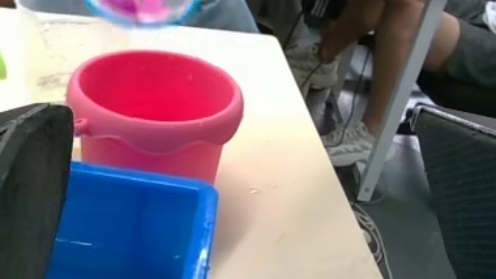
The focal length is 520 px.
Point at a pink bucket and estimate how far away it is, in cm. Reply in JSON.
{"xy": [154, 110], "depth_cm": 38.0}
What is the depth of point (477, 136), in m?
0.079
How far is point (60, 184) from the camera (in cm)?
9.1
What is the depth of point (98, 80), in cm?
35.2
